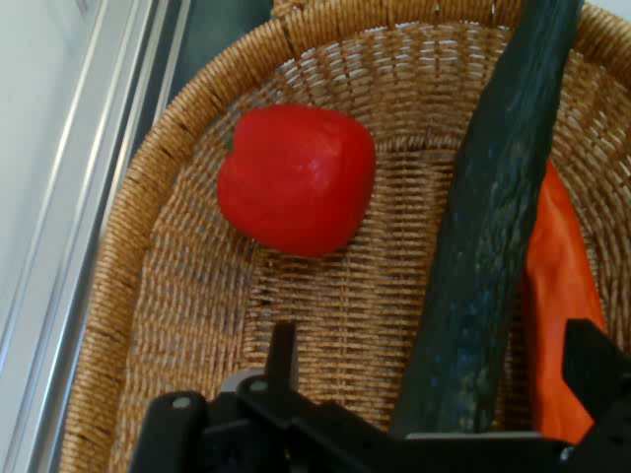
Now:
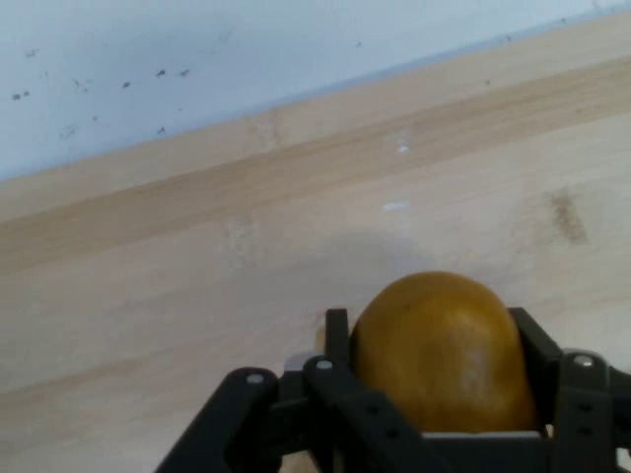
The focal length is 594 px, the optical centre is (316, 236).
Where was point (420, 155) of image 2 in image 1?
out of view
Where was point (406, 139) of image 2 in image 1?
out of view
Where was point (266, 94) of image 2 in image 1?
out of view
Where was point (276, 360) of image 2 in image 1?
out of view
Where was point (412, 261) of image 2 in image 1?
out of view
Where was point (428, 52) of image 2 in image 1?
out of view
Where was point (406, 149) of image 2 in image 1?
out of view
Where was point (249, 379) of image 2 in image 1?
on the gripper
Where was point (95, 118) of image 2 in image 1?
out of view
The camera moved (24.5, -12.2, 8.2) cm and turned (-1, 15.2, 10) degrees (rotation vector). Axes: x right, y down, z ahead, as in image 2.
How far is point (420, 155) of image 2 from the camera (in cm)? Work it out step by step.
Same point in image 1: out of view, so can't triangulate
Estimated depth ≈ 25.1 cm
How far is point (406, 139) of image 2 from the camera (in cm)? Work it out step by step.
Same point in image 1: out of view, so can't triangulate
Estimated depth ≈ 25.4 cm
